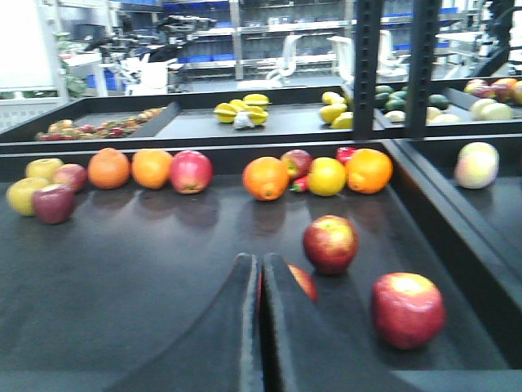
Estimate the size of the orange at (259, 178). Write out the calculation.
Actual size ≈ 9.6 cm
Edges: (243, 178), (289, 178)
Apparent size = 289 − 243 = 46 px
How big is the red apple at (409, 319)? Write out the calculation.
Actual size ≈ 8.0 cm
Edges: (409, 273), (409, 349)
Apparent size = 349 − 273 = 76 px
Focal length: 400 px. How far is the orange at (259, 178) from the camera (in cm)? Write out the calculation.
Depth = focal length × actual size ÷ apparent size = 400 × 9.6 ÷ 46 = 83.5 cm
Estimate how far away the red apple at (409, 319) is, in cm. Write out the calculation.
Depth = focal length × actual size ÷ apparent size = 400 × 8.0 ÷ 76 = 42.1 cm
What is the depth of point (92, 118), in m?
1.712
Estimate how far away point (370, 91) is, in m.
0.957
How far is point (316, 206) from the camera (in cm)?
81.5
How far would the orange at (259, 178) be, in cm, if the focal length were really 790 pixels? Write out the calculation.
Depth = focal length × actual size ÷ apparent size = 790 × 9.6 ÷ 46 = 164.9 cm
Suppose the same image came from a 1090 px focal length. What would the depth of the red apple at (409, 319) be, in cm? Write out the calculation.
Depth = focal length × actual size ÷ apparent size = 1090 × 8.0 ÷ 76 = 114.7 cm
